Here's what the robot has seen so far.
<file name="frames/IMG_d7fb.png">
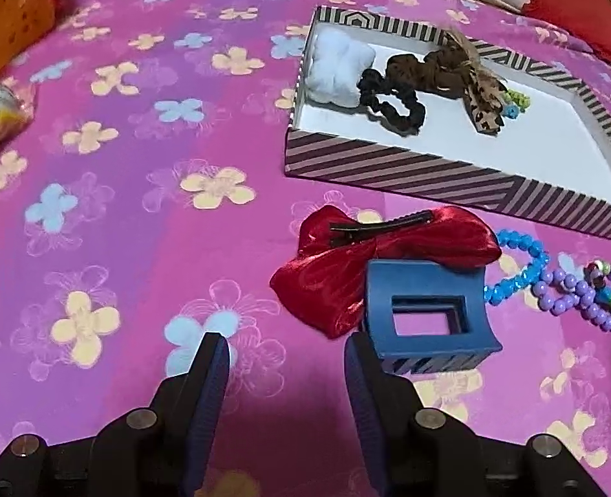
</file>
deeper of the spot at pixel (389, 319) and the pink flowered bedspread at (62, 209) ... The pink flowered bedspread at (62, 209)
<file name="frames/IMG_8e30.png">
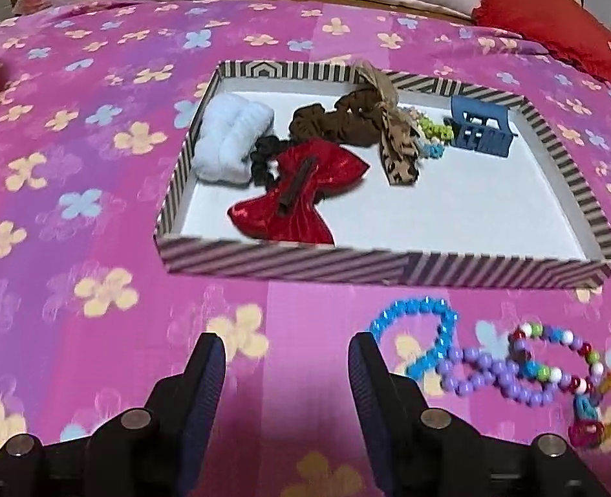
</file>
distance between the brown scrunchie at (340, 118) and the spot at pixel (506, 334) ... 8.3 inches
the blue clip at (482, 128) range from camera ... 12.7 inches
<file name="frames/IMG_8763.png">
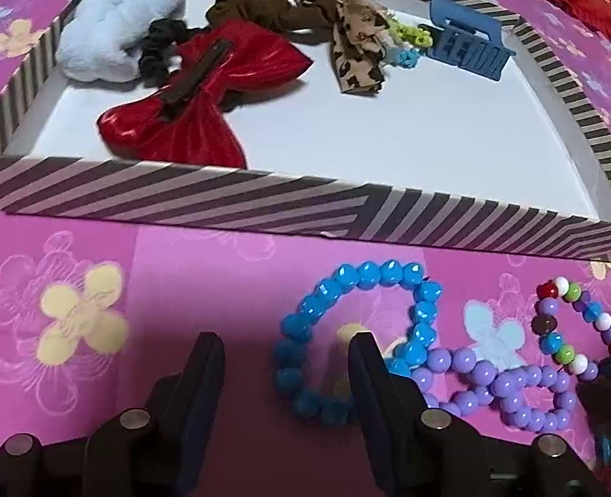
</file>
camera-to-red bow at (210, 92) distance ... 6.1 inches
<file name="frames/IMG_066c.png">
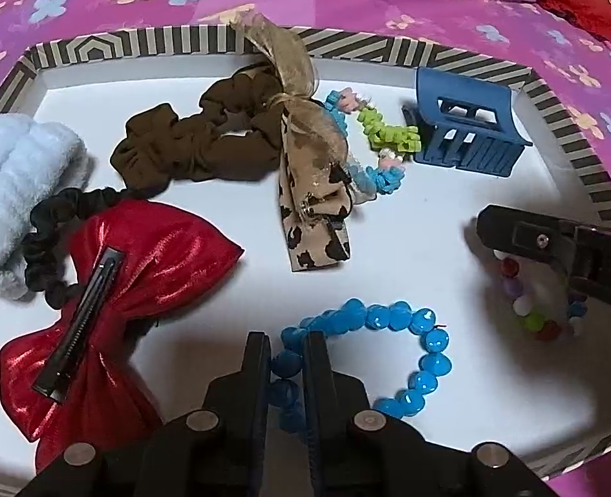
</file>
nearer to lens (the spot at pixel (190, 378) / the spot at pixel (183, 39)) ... The spot at pixel (190, 378)
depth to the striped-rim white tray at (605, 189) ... 6.8 inches
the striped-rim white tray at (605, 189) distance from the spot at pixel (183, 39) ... 9.8 inches
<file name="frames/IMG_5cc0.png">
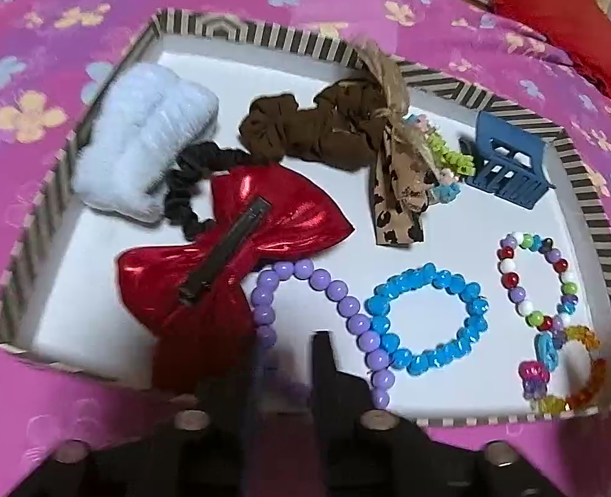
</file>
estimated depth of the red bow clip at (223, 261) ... 5.9 inches
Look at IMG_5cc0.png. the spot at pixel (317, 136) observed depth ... 8.2 inches
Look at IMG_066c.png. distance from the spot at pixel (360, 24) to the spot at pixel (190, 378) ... 11.1 inches
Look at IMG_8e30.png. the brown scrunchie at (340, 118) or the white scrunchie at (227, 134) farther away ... The brown scrunchie
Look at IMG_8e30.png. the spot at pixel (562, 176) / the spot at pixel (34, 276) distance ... 17.3 inches
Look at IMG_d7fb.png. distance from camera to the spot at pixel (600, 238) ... 10.0 inches
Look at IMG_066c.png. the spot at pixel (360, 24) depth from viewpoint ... 10.9 inches
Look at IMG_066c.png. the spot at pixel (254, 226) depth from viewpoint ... 6.6 inches
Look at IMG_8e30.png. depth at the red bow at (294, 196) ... 9.9 inches
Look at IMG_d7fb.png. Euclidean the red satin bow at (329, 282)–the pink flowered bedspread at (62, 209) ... 6.7 inches
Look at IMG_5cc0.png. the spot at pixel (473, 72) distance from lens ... 13.8 inches
